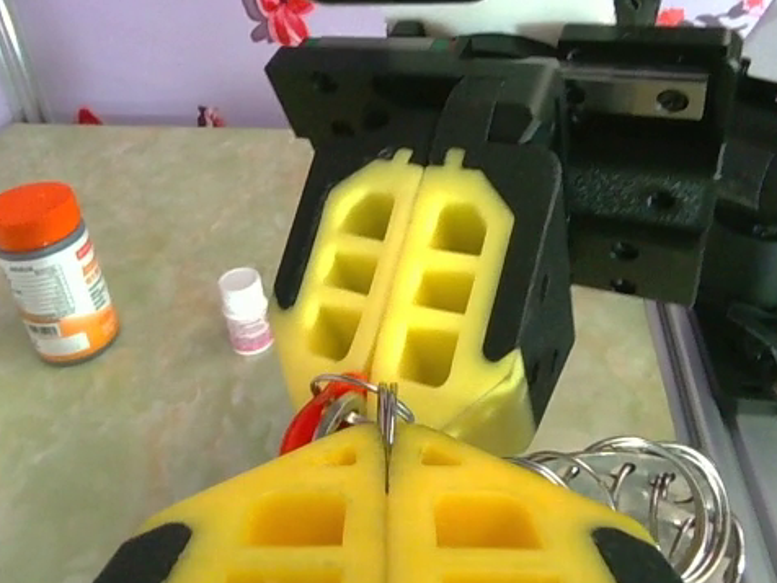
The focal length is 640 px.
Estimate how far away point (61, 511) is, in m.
0.32
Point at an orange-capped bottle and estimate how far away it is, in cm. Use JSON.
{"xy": [33, 226], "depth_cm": 36.2}
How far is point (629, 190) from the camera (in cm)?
14.0
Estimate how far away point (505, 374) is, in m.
0.11
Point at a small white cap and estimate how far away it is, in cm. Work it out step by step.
Location: (244, 299)
Endpoints: (238, 268), (247, 317)
Apparent size = √((247 - 238)² + (317 - 268)²) = 50 px
Real size ≈ 3.2 cm
Depth = focal length × real size / apparent size = 640 × 3.2 / 50 = 41.0 cm
